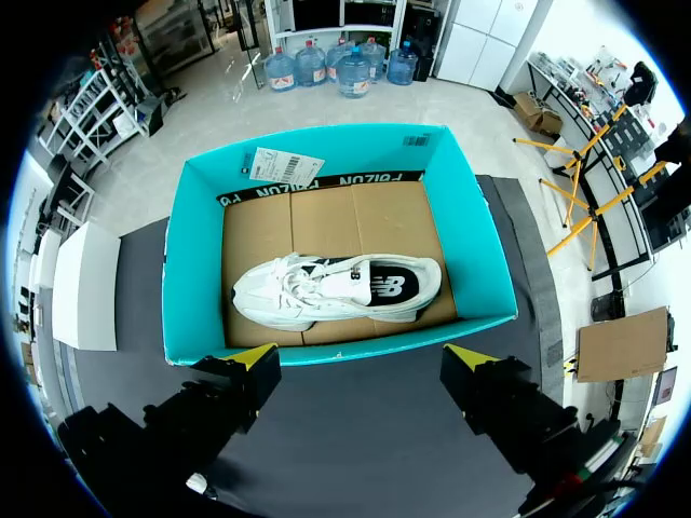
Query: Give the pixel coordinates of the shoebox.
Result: (194, 269)
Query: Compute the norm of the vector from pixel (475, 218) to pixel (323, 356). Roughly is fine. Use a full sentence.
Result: The distance of pixel (475, 218) from pixel (323, 356) is about 10 inches.
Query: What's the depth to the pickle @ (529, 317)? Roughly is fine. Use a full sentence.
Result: I can't spot any pickle.
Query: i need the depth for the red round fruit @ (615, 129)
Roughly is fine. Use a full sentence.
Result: I don't see the red round fruit anywhere in the frame.
